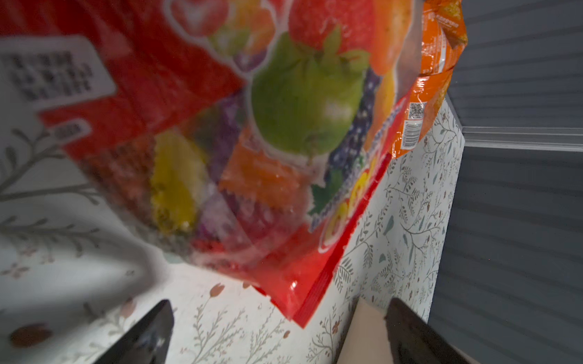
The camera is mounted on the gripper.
Question: Could you estimate how far the red packet at pixel (197, 95) is from the camera?
(A) 4.1 centimeters
(B) 6.5 centimeters
(C) 10.3 centimeters
Answer: (B)

Question: Could you estimate how far the surface at (203, 224) is from the camera?
(A) 7.2 centimeters
(B) 4.1 centimeters
Answer: (A)

Question: Could you estimate how far the surface at (395, 320) is from the camera?
(A) 9.0 centimeters
(B) 4.2 centimeters
(C) 2.0 centimeters
Answer: (A)

Question: Could you estimate how far the surface at (195, 340) is from the camera?
(A) 21.2 centimeters
(B) 12.1 centimeters
(C) 37.4 centimeters
(D) 65.8 centimeters
Answer: (B)

Question: Could you estimate how far the surface at (237, 90) is from the camera?
(A) 6.9 centimeters
(B) 13.7 centimeters
Answer: (A)

Question: Could you estimate how far the surface at (172, 142) is from the camera?
(A) 14.1 centimeters
(B) 3.0 centimeters
(C) 6.6 centimeters
Answer: (C)

Question: Any idea how far the surface at (172, 142) is from the red packet at pixel (197, 95), in cm?
Answer: 1.4 centimeters

